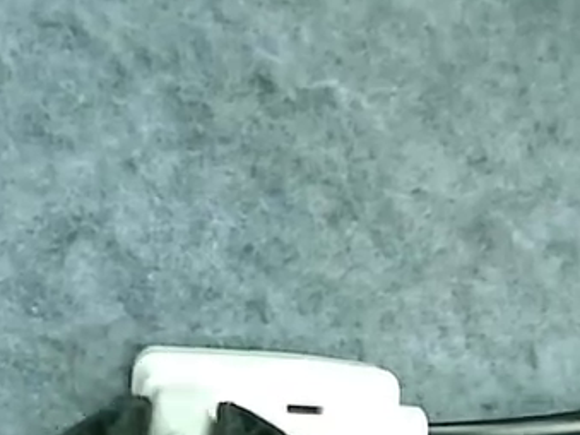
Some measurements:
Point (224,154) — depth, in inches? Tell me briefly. Point (224,154) appears at a camera distance of 6.1 in.
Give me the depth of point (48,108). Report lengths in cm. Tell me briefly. The distance between the lens and point (48,108) is 14.7 cm.
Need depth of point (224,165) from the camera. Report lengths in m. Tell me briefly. In camera coordinates, point (224,165) has a depth of 0.154 m.
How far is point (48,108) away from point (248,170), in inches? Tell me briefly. Between point (48,108) and point (248,170), the distance is 1.6 in.
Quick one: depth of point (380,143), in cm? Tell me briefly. Along the camera's viewing axis, point (380,143) is 16.1 cm out.
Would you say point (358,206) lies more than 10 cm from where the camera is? Yes
